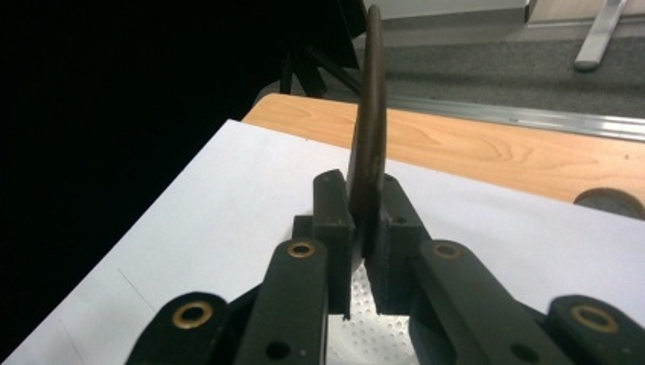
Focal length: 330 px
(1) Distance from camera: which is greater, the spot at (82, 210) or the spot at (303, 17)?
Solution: spot at (303, 17)
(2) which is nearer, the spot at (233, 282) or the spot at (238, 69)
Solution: spot at (233, 282)
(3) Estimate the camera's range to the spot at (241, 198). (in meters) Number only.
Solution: 0.46
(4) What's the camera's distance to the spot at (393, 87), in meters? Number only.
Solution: 1.45
